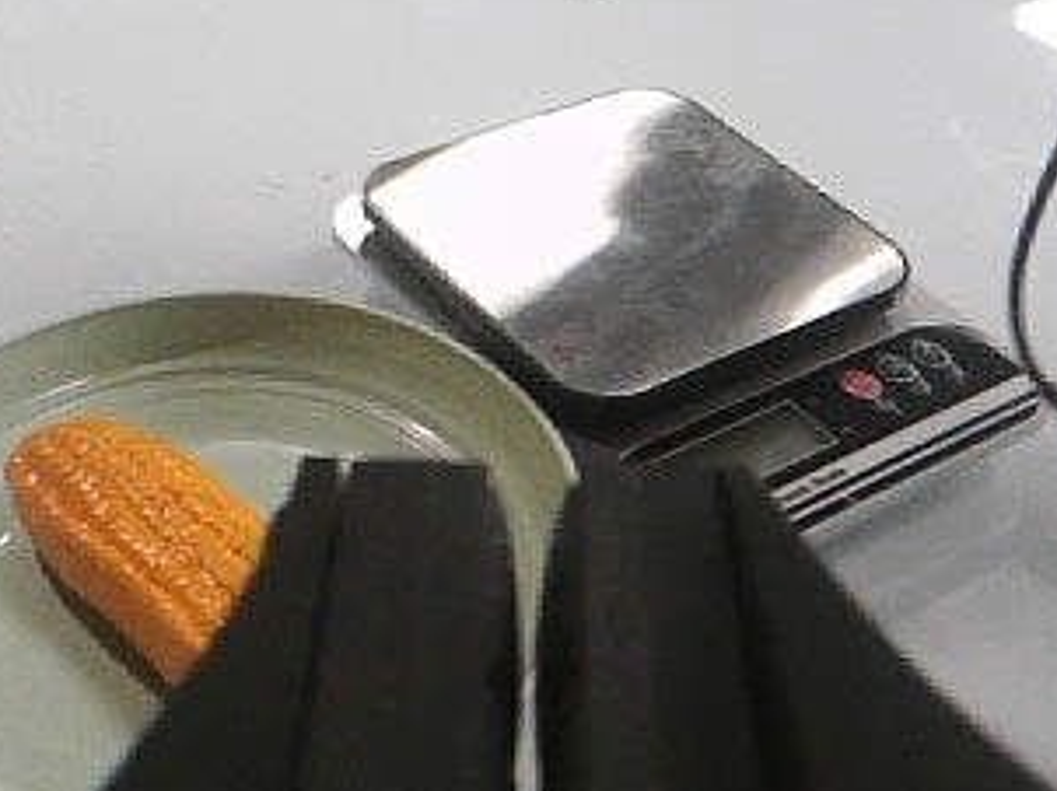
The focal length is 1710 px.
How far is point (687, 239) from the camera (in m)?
0.543
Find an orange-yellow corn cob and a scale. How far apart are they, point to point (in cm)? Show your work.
Orange-yellow corn cob: at (141, 533), depth ≈ 41.2 cm
Scale: at (687, 306), depth ≈ 51.4 cm
Offset in the image plane ≈ 14.7 cm
Depth offset = 51.4 - 41.2 = 10.2 cm
Straight-line distance = sqrt(offset in the image plane^2 + depth offset^2) = sqrt(14.7^2 + 10.2^2) = 17.9 cm
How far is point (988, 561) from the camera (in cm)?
48.3
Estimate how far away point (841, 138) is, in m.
0.676
